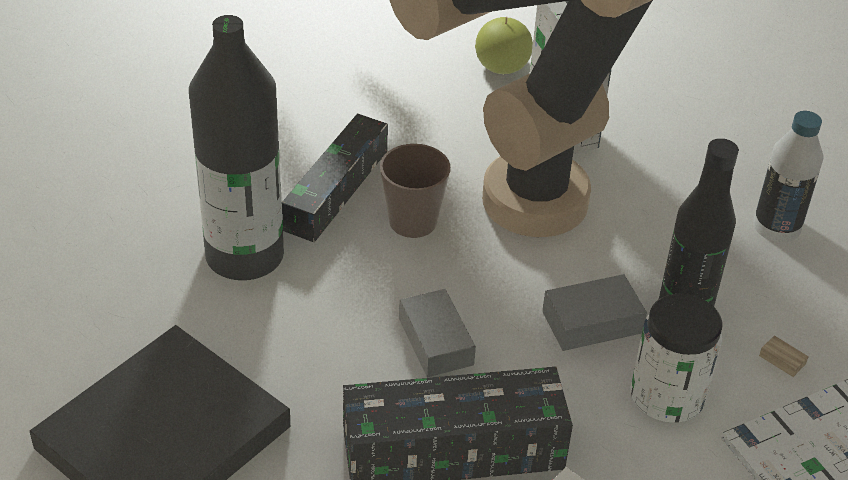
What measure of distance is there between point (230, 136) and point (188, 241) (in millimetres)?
224

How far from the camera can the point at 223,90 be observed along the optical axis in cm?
137.8

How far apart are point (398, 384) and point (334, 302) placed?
200 millimetres

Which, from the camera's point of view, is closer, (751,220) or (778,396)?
(778,396)

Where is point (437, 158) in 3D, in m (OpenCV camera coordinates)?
(0.015, -0.092, 1.591)

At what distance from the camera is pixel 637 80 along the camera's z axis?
1.833 meters

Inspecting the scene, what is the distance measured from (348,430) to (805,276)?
1.906 feet

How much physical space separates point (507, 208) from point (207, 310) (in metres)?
0.357

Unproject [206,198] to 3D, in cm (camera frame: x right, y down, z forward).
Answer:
(-22.9, -4.4, 148.0)

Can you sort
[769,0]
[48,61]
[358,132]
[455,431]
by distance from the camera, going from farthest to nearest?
[769,0] > [48,61] > [358,132] > [455,431]

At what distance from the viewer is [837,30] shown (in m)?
1.931

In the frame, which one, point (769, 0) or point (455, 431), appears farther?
point (769, 0)

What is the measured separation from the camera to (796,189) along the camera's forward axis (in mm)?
1564

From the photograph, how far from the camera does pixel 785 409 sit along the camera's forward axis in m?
1.429

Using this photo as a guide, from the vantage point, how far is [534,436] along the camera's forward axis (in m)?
1.332

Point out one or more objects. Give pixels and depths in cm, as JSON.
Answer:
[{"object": "box", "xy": [163, 418], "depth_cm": 136.7}]

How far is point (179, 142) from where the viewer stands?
1.711m

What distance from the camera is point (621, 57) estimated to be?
1.868 metres
